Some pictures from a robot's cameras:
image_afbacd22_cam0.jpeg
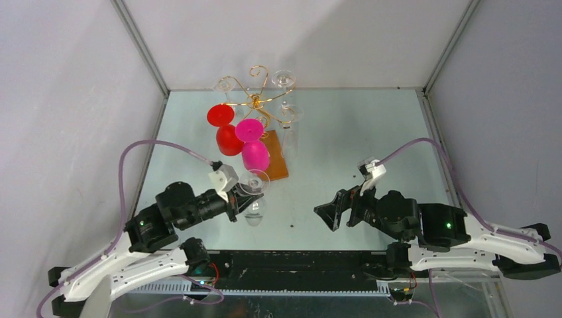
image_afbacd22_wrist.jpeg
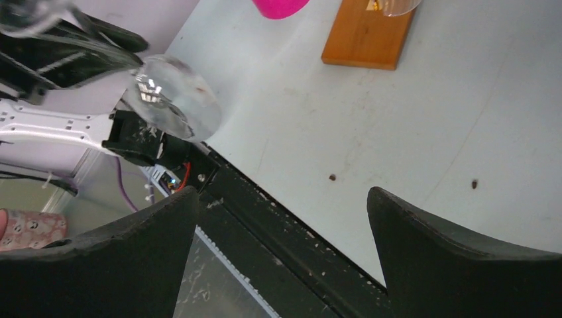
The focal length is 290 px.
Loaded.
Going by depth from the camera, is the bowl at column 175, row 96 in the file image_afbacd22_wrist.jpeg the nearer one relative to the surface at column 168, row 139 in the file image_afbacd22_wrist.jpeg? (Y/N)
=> Y
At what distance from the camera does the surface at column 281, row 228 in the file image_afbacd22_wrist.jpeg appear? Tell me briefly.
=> The surface at column 281, row 228 in the file image_afbacd22_wrist.jpeg sits about 43.7 cm away.
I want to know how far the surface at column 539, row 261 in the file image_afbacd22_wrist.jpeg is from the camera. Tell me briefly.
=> Estimated at 4.9 cm.
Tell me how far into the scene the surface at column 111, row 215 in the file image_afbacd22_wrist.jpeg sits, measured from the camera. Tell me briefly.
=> Around 62.2 cm.
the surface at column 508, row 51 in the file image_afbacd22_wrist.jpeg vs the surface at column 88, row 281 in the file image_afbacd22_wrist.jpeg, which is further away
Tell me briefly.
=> That's the surface at column 508, row 51 in the file image_afbacd22_wrist.jpeg.
